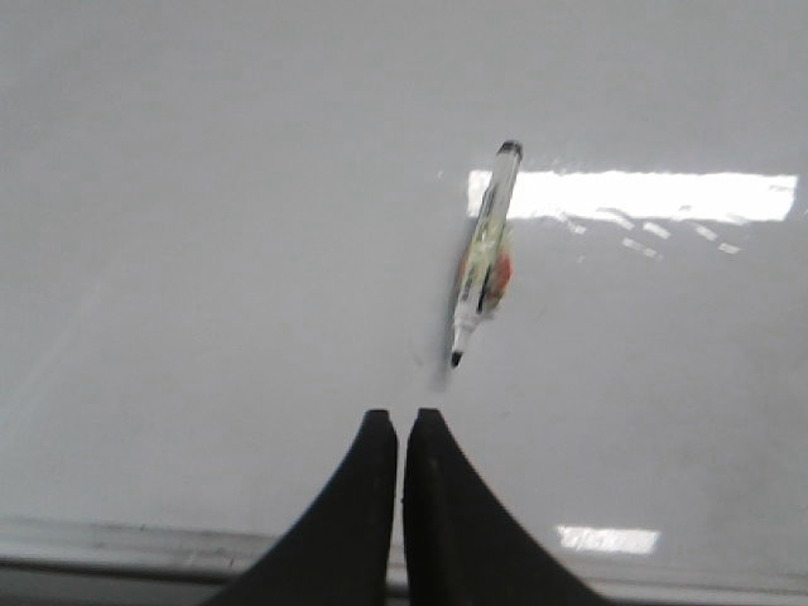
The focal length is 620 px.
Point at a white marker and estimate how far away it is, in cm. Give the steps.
Position in the image: (489, 232)
Edge pixels: (469, 249), (499, 258)
Size in pixels = √((499 - 469)² + (258 - 249)²) = 31 px
Actual size ≈ 1.8 cm
Distance from the camera = focal length · actual size / size in pixels = 620 · 1.8 / 31 = 36.0 cm
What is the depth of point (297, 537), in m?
0.07
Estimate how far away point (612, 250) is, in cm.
38.8
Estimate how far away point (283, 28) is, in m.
0.45
